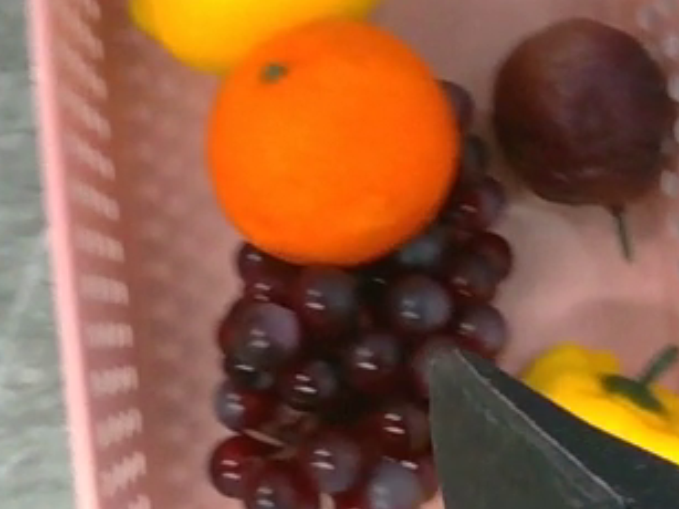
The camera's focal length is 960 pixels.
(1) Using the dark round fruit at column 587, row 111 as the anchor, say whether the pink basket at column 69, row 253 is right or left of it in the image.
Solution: left
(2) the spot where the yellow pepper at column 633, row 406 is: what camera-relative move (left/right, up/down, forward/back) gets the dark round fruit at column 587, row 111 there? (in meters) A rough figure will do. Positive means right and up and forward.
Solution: +0.01, -0.09, +0.00
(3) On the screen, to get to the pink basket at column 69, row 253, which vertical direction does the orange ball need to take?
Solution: down
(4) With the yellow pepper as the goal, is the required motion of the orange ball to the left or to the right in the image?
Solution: right
